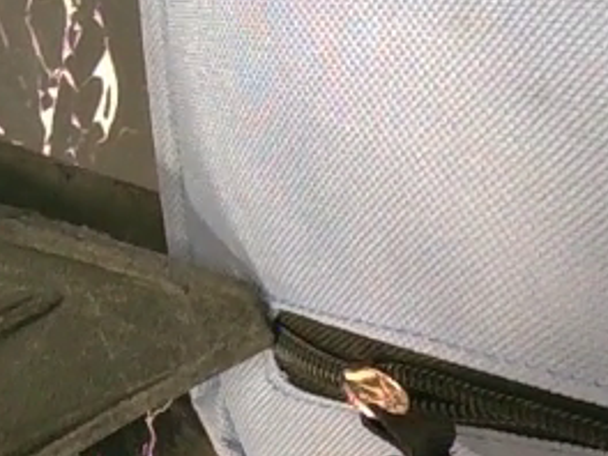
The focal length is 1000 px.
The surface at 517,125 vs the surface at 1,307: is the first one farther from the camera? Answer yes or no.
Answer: no
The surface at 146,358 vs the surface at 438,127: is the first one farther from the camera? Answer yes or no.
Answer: yes
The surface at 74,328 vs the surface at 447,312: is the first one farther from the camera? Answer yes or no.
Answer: yes
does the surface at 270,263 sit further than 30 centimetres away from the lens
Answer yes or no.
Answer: no
